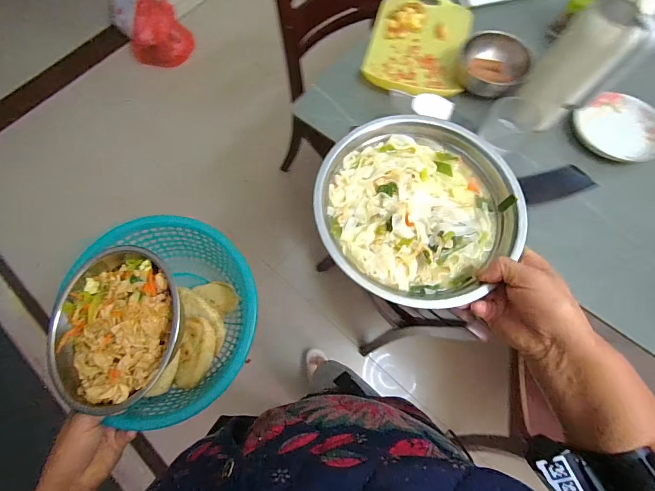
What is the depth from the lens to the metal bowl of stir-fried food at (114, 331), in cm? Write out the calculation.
Opposite edges: (117, 246), (117, 415)
Actual size parallel to the image plane ≈ 21.1 cm
Size in pixels = 415 - 246 = 169 px
Focal length ≈ 330 px
Distance from the camera = focal length * actual size / size in pixels = 330 * 21.1 / 169 = 41.2 cm
